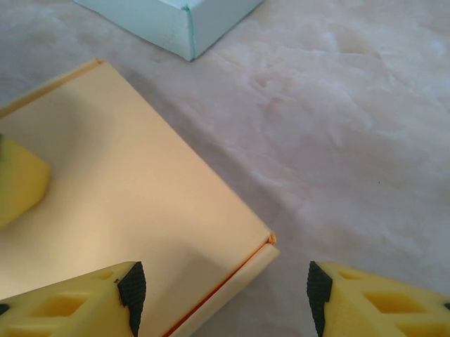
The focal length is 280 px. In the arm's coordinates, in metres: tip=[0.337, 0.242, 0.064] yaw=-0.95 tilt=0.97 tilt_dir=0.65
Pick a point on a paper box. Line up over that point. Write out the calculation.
Paper box: at (133, 196)
Where the gripper would land: (228, 284)
Gap right in the image ≈ -0.044 m
Gap up in the image ≈ 0.039 m
Image right, in the arm's axes = (cos(yaw), sin(yaw)) = (cos(-0.95), sin(-0.95)) = (0.582, -0.813)
Image up, in the arm's axes = (-sin(yaw), cos(yaw)) = (0.813, 0.582)
Move = gap right × image right + gap up × image up = -0.044 × (0.582, -0.813) + 0.039 × (0.813, 0.582) = (0.006, 0.058) m
New position = tip + move = (0.337, 0.242) + (0.006, 0.058) = (0.343, 0.300) m
Distance to move = √(0.006² + 0.058²) = 0.058 m
Already lined up (within 0.02 m)? 0.058 ≥ 0.02, so no
